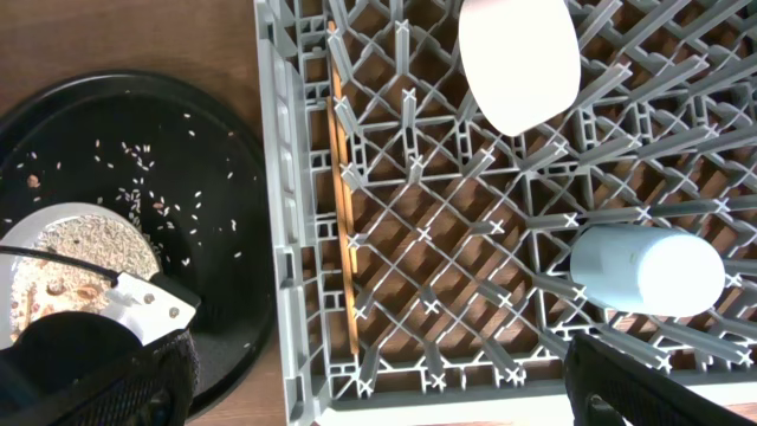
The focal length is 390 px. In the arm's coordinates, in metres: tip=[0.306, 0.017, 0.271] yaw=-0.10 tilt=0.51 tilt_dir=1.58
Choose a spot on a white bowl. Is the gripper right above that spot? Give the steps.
White bowl: at (518, 59)
Where the gripper would land: (394, 271)
Error right in the picture ≈ 0.091 m
Error up in the picture ≈ 0.157 m
Picture right, in the arm's axes = (cos(yaw), sin(yaw)) = (cos(-0.10), sin(-0.10)) = (0.995, -0.100)
Picture up, in the arm's axes = (-sin(yaw), cos(yaw)) = (0.100, 0.995)
Move = error right * picture right + error up * picture up = 0.091 * (0.995, -0.100) + 0.157 * (0.100, 0.995) = (0.106, 0.147) m
Goal = tip + move = (0.306, 0.017) + (0.106, 0.147) = (0.412, 0.164) m
Distance to move = sqrt(0.106^2 + 0.147^2) = 0.181 m
Lined up (within 0.02 m)? 0.181 >= 0.02, so no
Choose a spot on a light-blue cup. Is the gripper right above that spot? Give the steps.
Light-blue cup: at (646, 271)
Where the gripper would land: (394, 271)
Error right in the picture ≈ 0.175 m
Error up in the picture ≈ 0.008 m
Picture right, in the arm's axes = (cos(yaw), sin(yaw)) = (cos(-0.10), sin(-0.10)) = (0.995, -0.100)
Picture up, in the arm's axes = (-sin(yaw), cos(yaw)) = (0.100, 0.995)
Move = error right * picture right + error up * picture up = 0.175 * (0.995, -0.100) + 0.008 * (0.100, 0.995) = (0.175, -0.010) m
Goal = tip + move = (0.306, 0.017) + (0.175, -0.010) = (0.481, 0.007) m
Distance to move = sqrt(0.175^2 + (-0.010)^2) = 0.175 m
Lined up (within 0.02 m)? 0.175 >= 0.02, so no
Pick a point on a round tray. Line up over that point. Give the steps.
Round tray: at (166, 178)
Where the gripper would land: (394, 271)
Error right in the picture ≈ -0.234 m
Error up in the picture ≈ 0.092 m
Picture right, in the arm's axes = (cos(yaw), sin(yaw)) = (cos(-0.10), sin(-0.10)) = (0.995, -0.100)
Picture up, in the arm's axes = (-sin(yaw), cos(yaw)) = (0.100, 0.995)
Move = error right * picture right + error up * picture up = -0.234 * (0.995, -0.100) + 0.092 * (0.100, 0.995) = (-0.224, 0.115) m
Goal = tip + move = (0.306, 0.017) + (-0.224, 0.115) = (0.082, 0.132) m
Distance to move = sqrt((-0.224)^2 + 0.115^2) = 0.252 m
Lined up before moving (within 0.02 m)? 0.252 >= 0.02, so no
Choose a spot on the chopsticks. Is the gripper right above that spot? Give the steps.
Chopsticks: at (344, 213)
Where the gripper would land: (394, 271)
Error right in the picture ≈ -0.047 m
Error up in the picture ≈ 0.055 m
Picture right, in the arm's axes = (cos(yaw), sin(yaw)) = (cos(-0.10), sin(-0.10)) = (0.995, -0.100)
Picture up, in the arm's axes = (-sin(yaw), cos(yaw)) = (0.100, 0.995)
Move = error right * picture right + error up * picture up = -0.047 * (0.995, -0.100) + 0.055 * (0.100, 0.995) = (-0.041, 0.059) m
Goal = tip + move = (0.306, 0.017) + (-0.041, 0.059) = (0.265, 0.076) m
Distance to move = sqrt((-0.041)^2 + 0.059^2) = 0.072 m
Lined up (within 0.02 m)? 0.072 >= 0.02, so no
